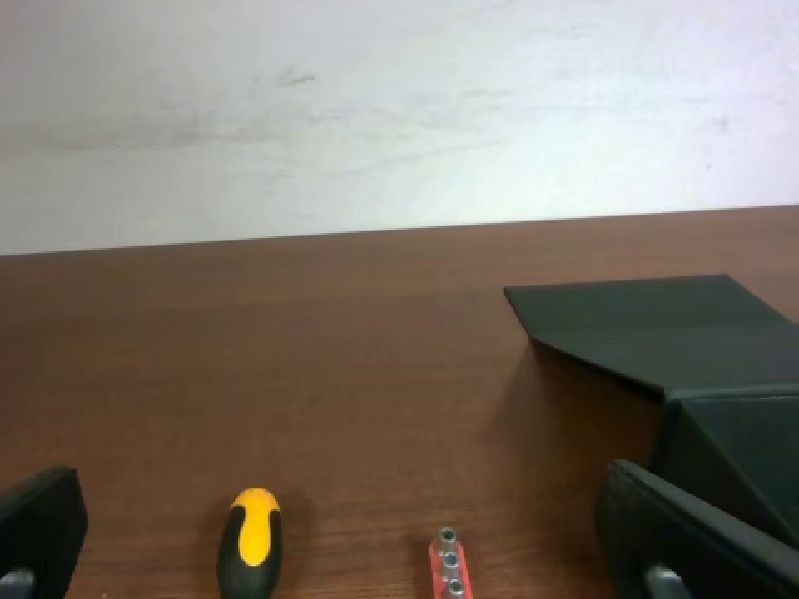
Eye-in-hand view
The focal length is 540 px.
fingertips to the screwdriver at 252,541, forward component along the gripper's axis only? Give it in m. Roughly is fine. 0.10
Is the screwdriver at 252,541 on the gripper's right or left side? left
